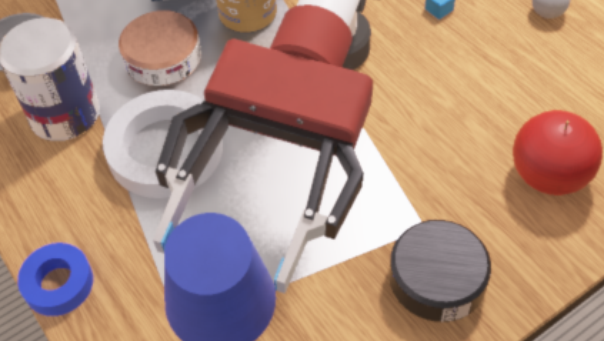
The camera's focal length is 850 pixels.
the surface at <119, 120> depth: 84.5 cm
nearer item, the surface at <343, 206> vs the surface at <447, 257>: the surface at <343, 206>
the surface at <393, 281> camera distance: 74.0 cm
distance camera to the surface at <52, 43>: 79.1 cm
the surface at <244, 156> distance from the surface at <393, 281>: 20.3 cm
